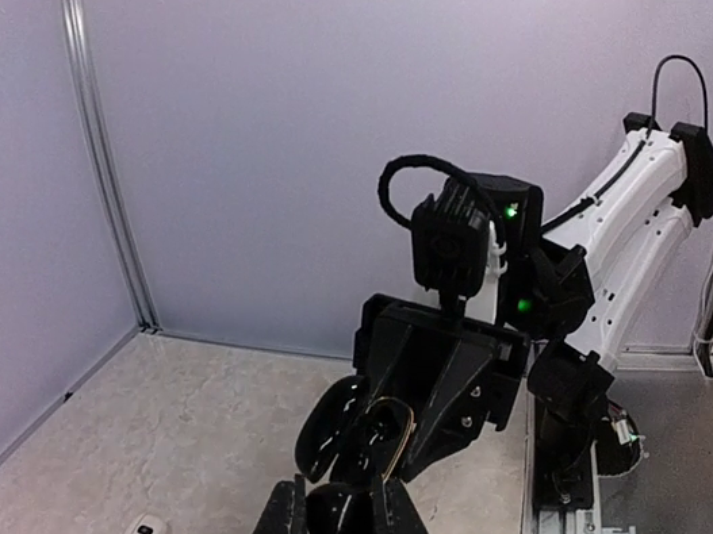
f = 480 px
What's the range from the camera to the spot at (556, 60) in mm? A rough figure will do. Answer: 535
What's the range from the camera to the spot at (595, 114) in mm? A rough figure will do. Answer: 550
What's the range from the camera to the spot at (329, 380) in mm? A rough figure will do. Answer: 699
